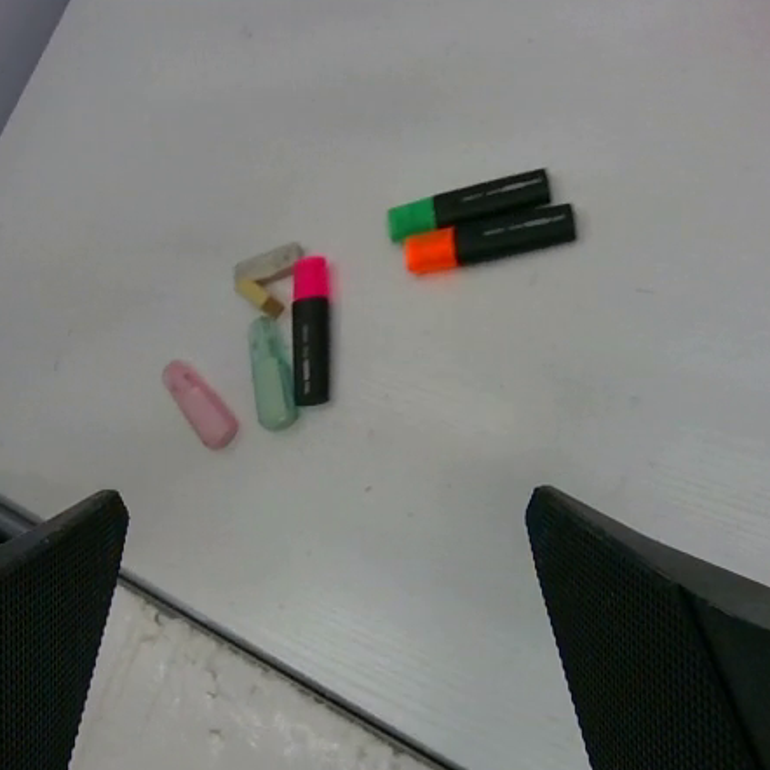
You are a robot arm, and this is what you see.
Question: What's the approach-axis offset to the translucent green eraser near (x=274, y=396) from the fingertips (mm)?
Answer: 215mm

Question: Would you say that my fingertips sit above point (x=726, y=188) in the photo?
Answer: no

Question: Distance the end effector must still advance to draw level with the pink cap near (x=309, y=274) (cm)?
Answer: 28.7cm

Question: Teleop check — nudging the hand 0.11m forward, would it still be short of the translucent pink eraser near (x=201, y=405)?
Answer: yes

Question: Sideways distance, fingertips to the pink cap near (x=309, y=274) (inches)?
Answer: 0.6in to the left

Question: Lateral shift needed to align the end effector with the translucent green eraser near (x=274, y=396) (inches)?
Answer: 1.5in to the left

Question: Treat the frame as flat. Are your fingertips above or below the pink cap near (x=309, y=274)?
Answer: below

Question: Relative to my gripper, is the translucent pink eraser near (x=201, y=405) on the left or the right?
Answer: left

